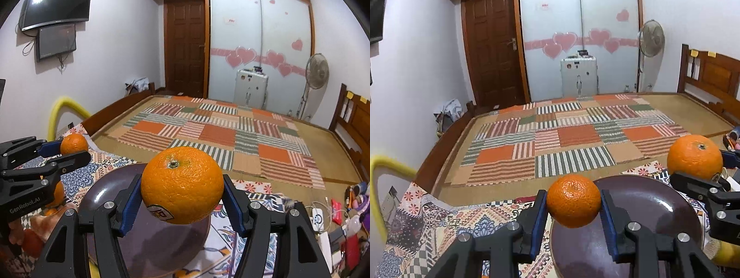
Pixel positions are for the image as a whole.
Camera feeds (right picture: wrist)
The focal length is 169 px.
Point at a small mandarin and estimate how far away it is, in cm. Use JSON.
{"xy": [573, 204], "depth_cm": 9.8}
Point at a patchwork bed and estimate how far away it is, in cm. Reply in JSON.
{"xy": [574, 139], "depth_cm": 74.4}
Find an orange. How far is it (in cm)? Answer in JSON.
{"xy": [695, 154], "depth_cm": 12.3}
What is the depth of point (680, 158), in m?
0.132
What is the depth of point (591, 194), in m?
0.105
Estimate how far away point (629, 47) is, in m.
1.768
